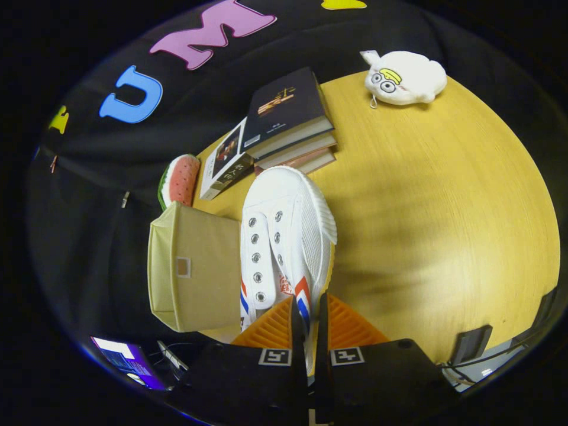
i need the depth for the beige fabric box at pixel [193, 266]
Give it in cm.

roughly 32.2 centimetres

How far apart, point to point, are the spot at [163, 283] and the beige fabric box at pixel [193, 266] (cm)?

roughly 18.7 centimetres

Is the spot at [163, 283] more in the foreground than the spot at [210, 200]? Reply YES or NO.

YES

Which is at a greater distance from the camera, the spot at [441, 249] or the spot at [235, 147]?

the spot at [235, 147]

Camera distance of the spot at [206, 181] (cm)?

roughly 56.4 centimetres

